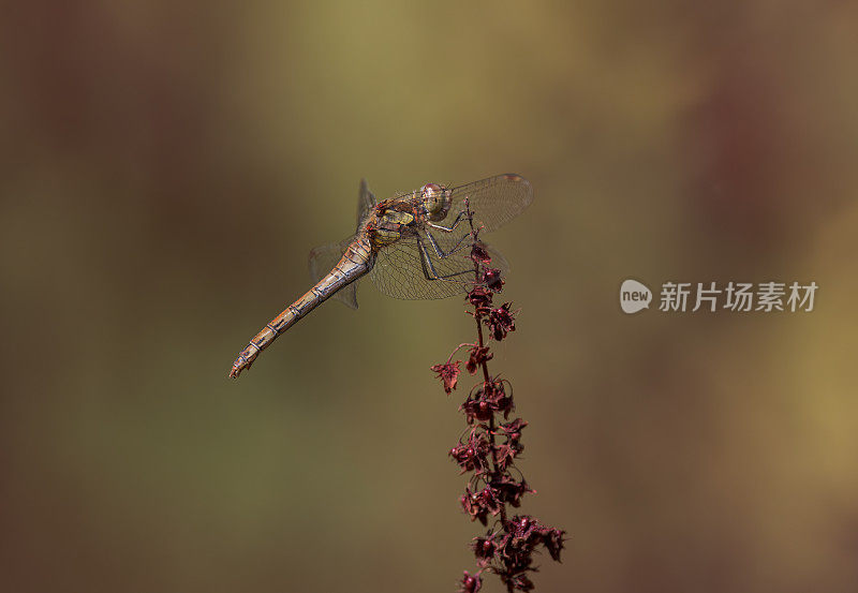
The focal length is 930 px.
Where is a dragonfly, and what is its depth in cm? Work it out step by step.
Position in the image: (405, 248)
Edges: (230, 372), (528, 183)
Size in the image = √((528 - 230)² + (372 - 183)²) = 353 px
Real size ≈ 4.9 cm
Depth = focal length × real size / size in the image = 930 × 4.9 / 353 = 12.9 cm
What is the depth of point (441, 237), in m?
0.13
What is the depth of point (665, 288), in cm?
16.5
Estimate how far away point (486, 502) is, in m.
0.10
